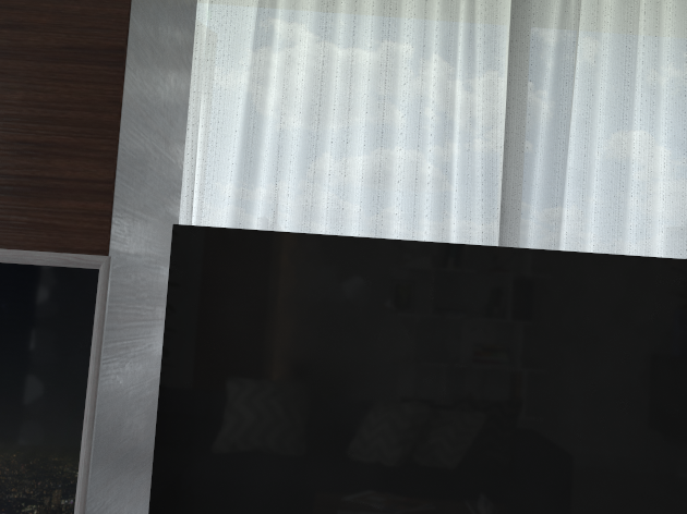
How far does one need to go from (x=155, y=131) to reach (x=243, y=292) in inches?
19.5

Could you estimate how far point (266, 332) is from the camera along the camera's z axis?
2063mm

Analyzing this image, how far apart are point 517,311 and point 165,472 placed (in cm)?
82

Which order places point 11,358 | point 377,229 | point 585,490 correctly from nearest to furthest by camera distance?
point 11,358, point 585,490, point 377,229

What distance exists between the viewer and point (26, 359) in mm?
1891

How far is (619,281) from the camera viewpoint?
6.81 ft

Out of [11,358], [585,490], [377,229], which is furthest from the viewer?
[377,229]

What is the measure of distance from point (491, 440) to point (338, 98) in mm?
1762

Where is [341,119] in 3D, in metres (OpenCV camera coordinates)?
(-0.01, -0.50, 3.46)

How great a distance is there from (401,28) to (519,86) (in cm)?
48

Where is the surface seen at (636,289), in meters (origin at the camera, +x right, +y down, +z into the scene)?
(0.63, 0.07, 2.08)

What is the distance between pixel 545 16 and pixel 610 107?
1.33ft

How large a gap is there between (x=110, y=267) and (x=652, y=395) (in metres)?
1.17

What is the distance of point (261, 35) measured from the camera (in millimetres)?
3420

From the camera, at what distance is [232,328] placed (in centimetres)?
207

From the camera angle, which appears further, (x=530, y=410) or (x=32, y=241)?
(x=530, y=410)

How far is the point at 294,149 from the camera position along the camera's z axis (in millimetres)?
3497

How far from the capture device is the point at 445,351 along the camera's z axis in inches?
81.3

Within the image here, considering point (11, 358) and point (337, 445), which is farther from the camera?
point (337, 445)

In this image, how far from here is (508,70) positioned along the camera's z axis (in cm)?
345

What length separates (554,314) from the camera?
2072 millimetres

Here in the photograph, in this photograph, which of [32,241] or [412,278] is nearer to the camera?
[32,241]

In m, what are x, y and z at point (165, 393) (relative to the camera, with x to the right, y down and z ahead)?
(-0.38, 0.29, 2.05)
